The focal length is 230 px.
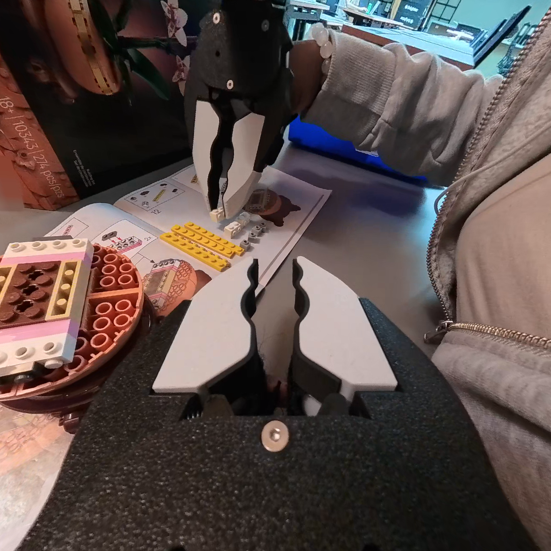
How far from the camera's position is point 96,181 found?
0.231 m

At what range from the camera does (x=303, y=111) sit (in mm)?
241

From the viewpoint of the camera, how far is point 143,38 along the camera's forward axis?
0.203m

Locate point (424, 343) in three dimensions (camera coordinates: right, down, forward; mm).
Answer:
(128, 58, 199)

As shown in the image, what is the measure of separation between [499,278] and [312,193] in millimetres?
228

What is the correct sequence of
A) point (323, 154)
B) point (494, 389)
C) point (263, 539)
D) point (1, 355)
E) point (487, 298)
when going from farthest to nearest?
point (323, 154)
point (487, 298)
point (494, 389)
point (1, 355)
point (263, 539)

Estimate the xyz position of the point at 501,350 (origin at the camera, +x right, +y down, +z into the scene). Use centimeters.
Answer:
(11.4, 3.8, 11.7)

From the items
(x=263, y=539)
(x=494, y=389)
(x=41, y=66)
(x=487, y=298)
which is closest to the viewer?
(x=263, y=539)

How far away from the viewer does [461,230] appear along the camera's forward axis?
18.5 centimetres

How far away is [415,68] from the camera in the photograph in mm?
207

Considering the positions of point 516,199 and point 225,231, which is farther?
point 225,231

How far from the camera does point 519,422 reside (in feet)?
0.340

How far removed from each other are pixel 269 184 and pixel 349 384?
0.292 meters

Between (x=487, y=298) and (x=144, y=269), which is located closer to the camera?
(x=487, y=298)

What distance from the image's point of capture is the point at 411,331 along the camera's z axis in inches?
8.01

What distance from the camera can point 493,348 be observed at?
121 millimetres

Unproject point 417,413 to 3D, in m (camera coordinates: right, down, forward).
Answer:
(0.035, 0.034, 0.057)

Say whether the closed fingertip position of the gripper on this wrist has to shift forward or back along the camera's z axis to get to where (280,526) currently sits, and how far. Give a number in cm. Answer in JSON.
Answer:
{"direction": "back", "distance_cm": 10.6}

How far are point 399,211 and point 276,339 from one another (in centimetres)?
27.2

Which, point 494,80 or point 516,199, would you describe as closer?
point 516,199

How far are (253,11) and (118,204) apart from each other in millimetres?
195

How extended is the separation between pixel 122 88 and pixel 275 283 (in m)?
0.224

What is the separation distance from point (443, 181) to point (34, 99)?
15.65 inches

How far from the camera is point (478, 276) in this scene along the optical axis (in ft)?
0.498

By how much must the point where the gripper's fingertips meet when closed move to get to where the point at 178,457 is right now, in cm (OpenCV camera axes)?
(-2.0, 4.6, -9.7)

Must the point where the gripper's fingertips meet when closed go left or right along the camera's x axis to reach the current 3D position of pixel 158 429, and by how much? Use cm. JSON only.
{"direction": "left", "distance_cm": 2.8}

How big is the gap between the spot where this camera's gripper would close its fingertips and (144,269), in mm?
114
